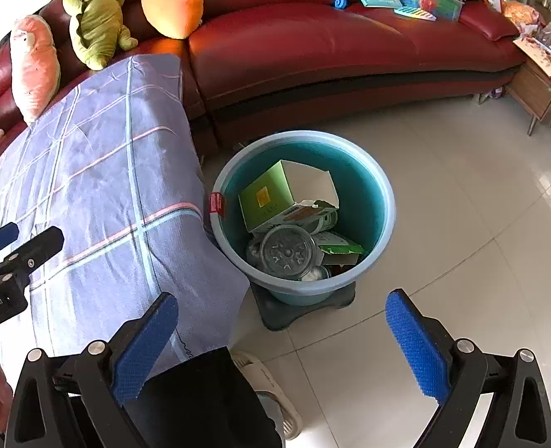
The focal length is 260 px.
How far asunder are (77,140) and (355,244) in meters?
0.509

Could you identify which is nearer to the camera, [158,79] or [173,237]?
[173,237]

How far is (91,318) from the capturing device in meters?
0.194

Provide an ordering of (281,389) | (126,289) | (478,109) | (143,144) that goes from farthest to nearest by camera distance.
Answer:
(478,109) → (281,389) → (143,144) → (126,289)

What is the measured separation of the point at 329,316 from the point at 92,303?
0.571 m

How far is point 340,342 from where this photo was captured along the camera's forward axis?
0.602 metres

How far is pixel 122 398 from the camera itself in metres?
0.053

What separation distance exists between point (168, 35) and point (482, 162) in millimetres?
1388

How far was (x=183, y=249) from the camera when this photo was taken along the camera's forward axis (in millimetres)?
223

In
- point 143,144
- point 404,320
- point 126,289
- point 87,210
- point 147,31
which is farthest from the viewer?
point 147,31

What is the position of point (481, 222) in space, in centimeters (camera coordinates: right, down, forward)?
(74.7, -0.4, 70.8)

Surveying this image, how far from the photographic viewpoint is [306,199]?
300 mm

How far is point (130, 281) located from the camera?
8.23 inches

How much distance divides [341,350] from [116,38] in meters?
1.268

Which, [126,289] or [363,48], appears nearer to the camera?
[126,289]

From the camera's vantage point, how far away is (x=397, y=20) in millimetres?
665

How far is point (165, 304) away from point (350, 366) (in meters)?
0.626

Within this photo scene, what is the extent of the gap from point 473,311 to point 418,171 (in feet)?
1.736

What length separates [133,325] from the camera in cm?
7.9

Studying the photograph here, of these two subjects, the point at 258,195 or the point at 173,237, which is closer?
the point at 173,237

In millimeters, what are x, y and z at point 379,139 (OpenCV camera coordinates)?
(404, -328, 901)

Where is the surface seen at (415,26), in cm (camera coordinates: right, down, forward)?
(52.9, -75.4, 64.4)

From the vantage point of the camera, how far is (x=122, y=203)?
9.98 inches
